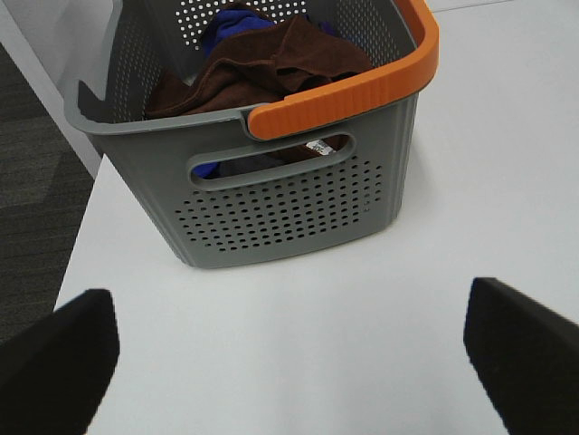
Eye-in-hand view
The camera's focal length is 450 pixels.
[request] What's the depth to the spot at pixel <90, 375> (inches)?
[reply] Its depth is about 4.2 in.
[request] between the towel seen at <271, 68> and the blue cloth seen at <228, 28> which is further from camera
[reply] It's the blue cloth.
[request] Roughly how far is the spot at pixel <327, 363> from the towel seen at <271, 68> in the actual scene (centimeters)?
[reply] approx 27.8 cm
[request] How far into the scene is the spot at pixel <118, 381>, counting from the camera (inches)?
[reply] Somewhere near 14.6 in.
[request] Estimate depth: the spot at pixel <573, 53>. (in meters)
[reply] 0.568 m or so.
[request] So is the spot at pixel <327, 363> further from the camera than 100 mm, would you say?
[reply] Yes.
